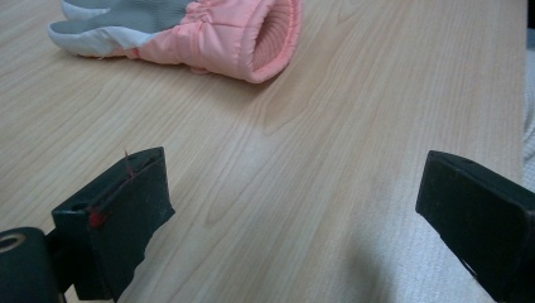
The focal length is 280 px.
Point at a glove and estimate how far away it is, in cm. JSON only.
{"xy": [231, 37], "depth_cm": 15.8}
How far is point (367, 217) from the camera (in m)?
0.127
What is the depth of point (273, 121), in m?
0.166
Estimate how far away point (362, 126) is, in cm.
15.9
